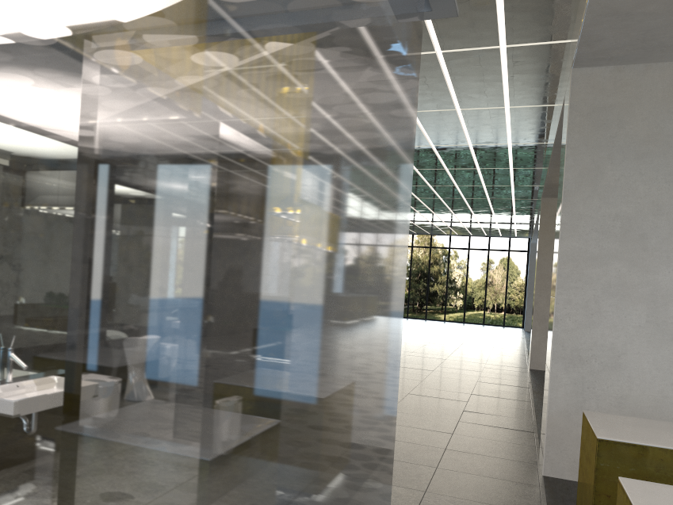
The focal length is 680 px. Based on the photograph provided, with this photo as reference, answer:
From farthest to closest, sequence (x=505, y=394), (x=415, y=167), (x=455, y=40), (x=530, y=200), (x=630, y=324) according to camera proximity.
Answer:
1. (x=530, y=200)
2. (x=415, y=167)
3. (x=505, y=394)
4. (x=455, y=40)
5. (x=630, y=324)

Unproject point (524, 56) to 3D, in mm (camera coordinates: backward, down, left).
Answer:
(-11157, -2891, -2695)

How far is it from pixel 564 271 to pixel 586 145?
5.41 feet

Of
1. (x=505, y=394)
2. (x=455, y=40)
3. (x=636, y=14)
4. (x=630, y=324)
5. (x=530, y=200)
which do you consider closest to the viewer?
(x=636, y=14)

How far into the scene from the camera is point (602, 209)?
9.76 m

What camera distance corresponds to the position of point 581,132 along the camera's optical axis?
987 centimetres

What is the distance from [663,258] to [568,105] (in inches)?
88.9

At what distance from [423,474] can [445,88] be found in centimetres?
694

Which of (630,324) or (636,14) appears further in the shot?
(630,324)

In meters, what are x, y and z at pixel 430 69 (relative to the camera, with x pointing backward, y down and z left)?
(-11.76, -2.95, -1.45)

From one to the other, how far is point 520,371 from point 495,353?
5.31 m

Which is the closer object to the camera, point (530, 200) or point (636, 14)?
point (636, 14)

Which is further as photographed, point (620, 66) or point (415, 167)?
point (415, 167)

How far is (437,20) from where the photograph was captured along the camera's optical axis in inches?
379

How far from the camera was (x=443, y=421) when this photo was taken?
12.8 m

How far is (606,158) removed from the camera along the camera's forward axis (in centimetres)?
979

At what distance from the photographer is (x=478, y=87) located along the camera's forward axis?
12.8m

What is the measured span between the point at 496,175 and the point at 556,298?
43.5 feet

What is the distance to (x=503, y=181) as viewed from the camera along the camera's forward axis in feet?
78.4

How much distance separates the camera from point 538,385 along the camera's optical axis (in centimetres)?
1916

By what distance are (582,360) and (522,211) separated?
76.8 ft

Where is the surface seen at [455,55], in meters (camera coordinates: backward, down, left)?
(-11.05, -2.96, -1.72)

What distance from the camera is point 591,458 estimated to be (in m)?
7.03
